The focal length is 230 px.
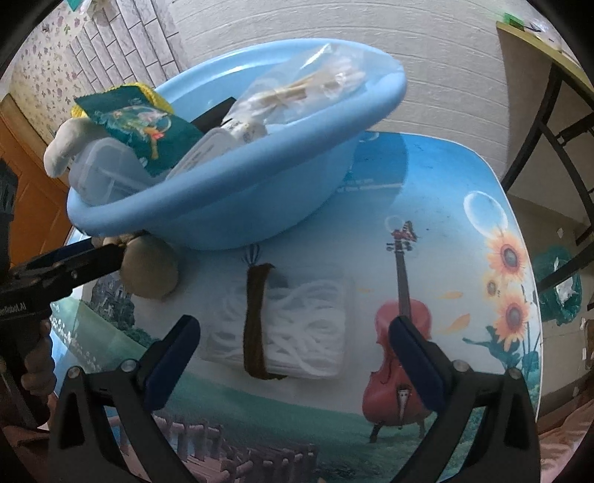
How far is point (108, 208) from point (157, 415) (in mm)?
144

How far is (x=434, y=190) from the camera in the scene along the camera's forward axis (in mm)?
158

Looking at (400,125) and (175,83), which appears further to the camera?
(400,125)

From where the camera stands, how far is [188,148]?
10.8cm

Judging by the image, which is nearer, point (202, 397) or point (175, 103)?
point (202, 397)

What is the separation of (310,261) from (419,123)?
0.692 meters

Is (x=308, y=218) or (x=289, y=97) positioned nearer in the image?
(x=289, y=97)

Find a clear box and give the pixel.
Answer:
(293, 327)

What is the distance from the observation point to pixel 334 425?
9.6 cm

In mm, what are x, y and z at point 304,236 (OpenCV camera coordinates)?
(6, -10, 157)

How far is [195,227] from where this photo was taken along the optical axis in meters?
0.111

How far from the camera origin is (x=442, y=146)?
18.2 cm

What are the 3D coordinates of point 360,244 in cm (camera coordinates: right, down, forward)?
(4.3, -0.4, 14.7)

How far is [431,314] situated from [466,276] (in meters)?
0.039

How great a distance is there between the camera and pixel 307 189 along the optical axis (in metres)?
0.114

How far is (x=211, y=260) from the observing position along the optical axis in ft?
0.529

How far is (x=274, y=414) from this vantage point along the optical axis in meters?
0.104

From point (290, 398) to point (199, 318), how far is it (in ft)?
0.261
